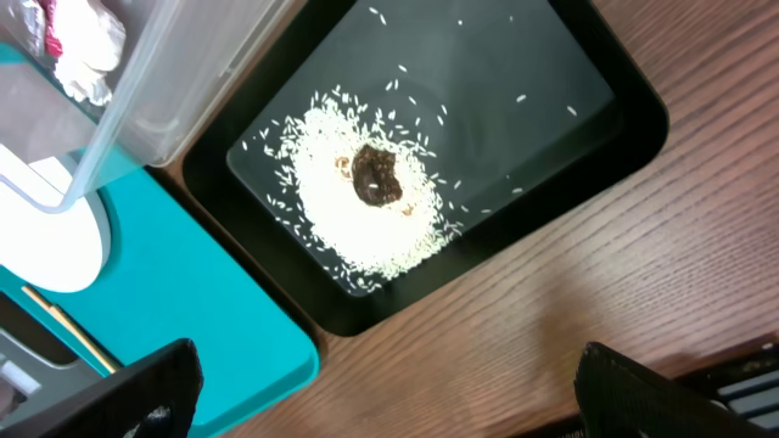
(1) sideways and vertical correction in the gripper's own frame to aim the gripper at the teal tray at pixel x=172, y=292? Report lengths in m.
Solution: 0.223 meters to the left; 0.168 meters down.
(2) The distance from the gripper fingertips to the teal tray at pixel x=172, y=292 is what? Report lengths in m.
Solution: About 0.385 meters.
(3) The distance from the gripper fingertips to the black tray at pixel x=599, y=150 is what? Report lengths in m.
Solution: About 0.214 meters.
